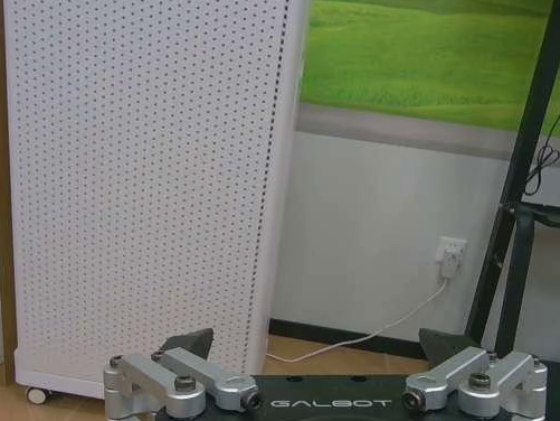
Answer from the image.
Pixel (246, 216) further away than pixel (559, 243)? True or false?
False

the camera and pixel (326, 127) more than 0.9 metres apart? True or false?
True

Range to pixel (360, 240)? Roughly is fine.
1.4 metres

please estimate depth for pixel (96, 284)
Roughly is fine.
0.9 metres

depth of pixel (312, 318)
Roughly is fine.
1.5 metres

What's the distance to pixel (305, 45) from the camera position? Roughly is fine.
0.9 metres

